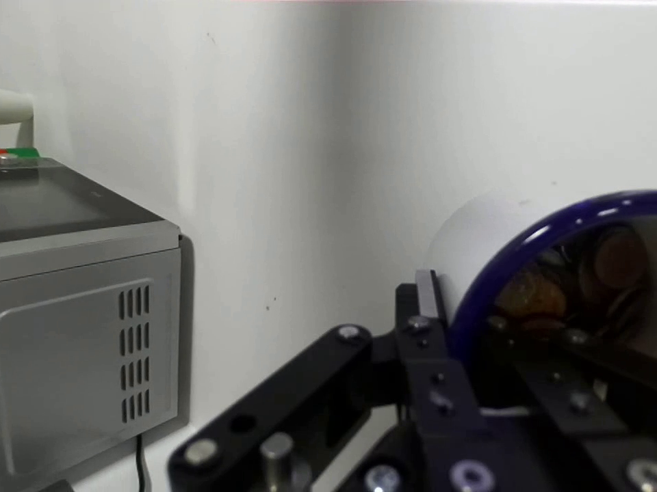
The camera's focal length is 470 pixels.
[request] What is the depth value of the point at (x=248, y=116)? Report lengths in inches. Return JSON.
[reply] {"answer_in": 19.4}
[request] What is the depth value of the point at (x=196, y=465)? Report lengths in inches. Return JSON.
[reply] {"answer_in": 3.3}
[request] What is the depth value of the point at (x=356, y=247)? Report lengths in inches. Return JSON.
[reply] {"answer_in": 16.7}
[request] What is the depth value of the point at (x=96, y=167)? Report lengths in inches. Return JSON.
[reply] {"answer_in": 29.8}
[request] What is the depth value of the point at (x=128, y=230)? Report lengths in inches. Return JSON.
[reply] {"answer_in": 21.8}
